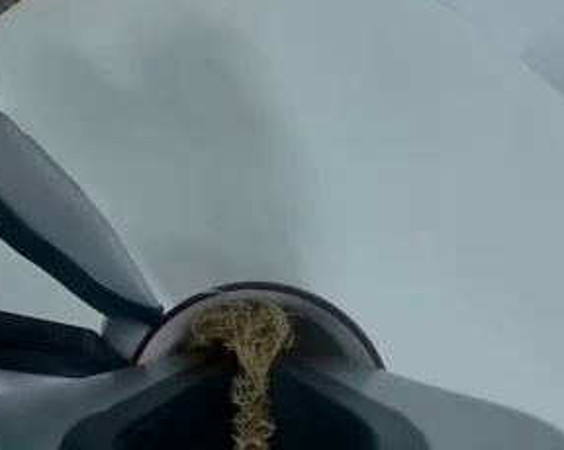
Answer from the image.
- the point at (284, 337) z-depth: 4.1 in
- the point at (265, 177) z-depth: 8.1 in
- the point at (79, 145) z-depth: 8.0 in
- the point at (210, 261) z-depth: 7.3 in
